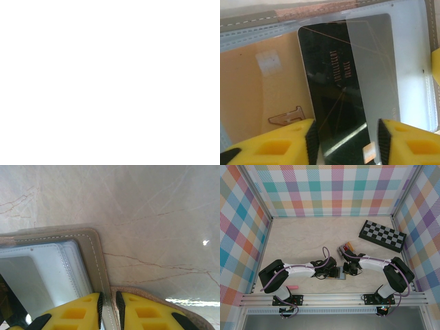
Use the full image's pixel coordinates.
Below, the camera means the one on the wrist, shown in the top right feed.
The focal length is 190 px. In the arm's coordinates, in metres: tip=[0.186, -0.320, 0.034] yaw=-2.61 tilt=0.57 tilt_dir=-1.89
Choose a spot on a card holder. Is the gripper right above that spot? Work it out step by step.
Card holder: pixel (409, 34)
Where the gripper would land: (343, 124)
Gap right in the image ≈ 0.045 m
Gap up in the image ≈ 0.048 m
Image right, in the arm's axes = (cos(yaw), sin(yaw)) = (cos(-2.61), sin(-2.61)) = (-0.862, -0.507)
Image up, in the arm's axes = (-sin(yaw), cos(yaw)) = (0.507, -0.862)
Move = gap right · image right + gap up · image up = 0.045 · (-0.862, -0.507) + 0.048 · (0.507, -0.862) = (-0.014, -0.064) m
New position = tip + move = (0.186, -0.320) + (-0.014, -0.064) = (0.172, -0.384) m
Length of the move = √((-0.014)² + (-0.064)²) = 0.066 m
Lined up (within 0.02 m)? 0.066 ≥ 0.02, so no
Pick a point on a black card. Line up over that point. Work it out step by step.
Black card: pixel (333, 100)
Where the gripper would land: (343, 124)
Gap right in the image ≈ -0.006 m
Gap up in the image ≈ 0.014 m
Image right, in the arm's axes = (cos(yaw), sin(yaw)) = (cos(-2.61), sin(-2.61)) = (-0.862, -0.507)
Image up, in the arm's axes = (-sin(yaw), cos(yaw)) = (0.507, -0.862)
Move = gap right · image right + gap up · image up = -0.006 · (-0.862, -0.507) + 0.014 · (0.507, -0.862) = (0.012, -0.009) m
New position = tip + move = (0.186, -0.320) + (0.012, -0.009) = (0.198, -0.329) m
Length of the move = √(0.012² + (-0.009)²) = 0.015 m
Lined up to begin with (within 0.02 m)? 0.015 < 0.02, so yes
